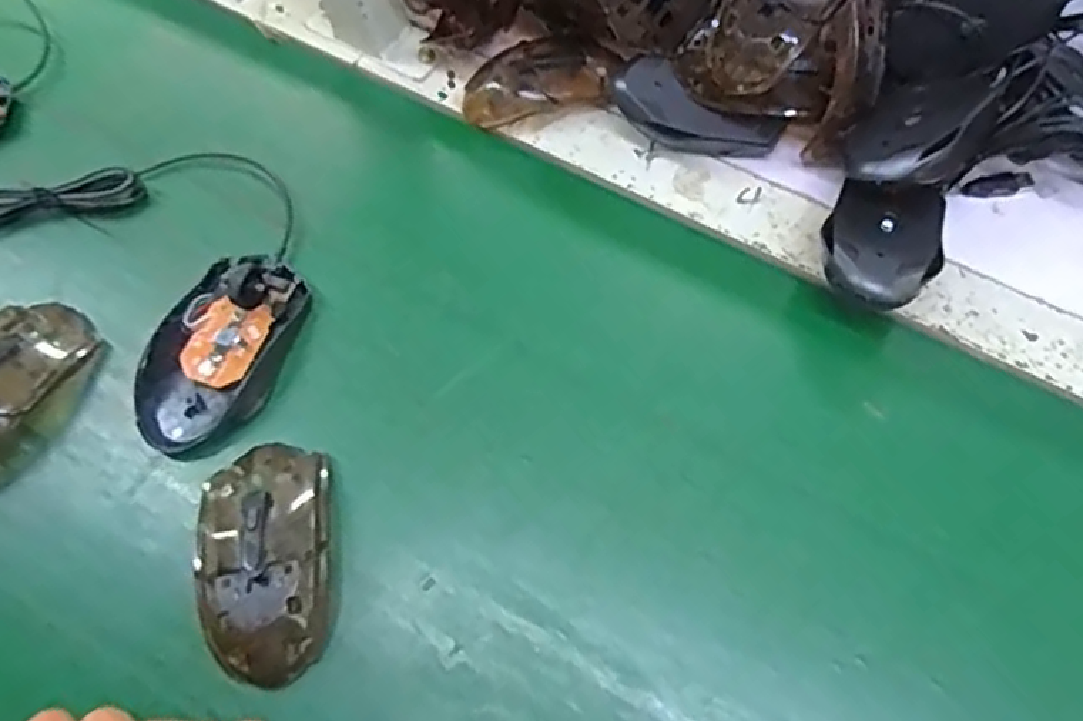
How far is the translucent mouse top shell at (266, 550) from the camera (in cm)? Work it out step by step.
Edges: (269, 442), (268, 689)
Physical size: about 11.7 cm
Apparent size = sqrt((269 - 268)^2 + (689 - 442)^2) = 247 px
Focal length: about 810 px
Distance from the camera = focal length * physical size / apparent size = 810 * 11.7 / 247 = 38.4 cm
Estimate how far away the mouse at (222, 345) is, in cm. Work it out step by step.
Edges: (266, 256), (166, 455)
Physical size: about 12.0 cm
Apparent size = sqrt((266 - 166)^2 + (455 - 256)^2) = 223 px
Distance from the camera = focal length * physical size / apparent size = 810 * 12.0 / 223 = 43.6 cm
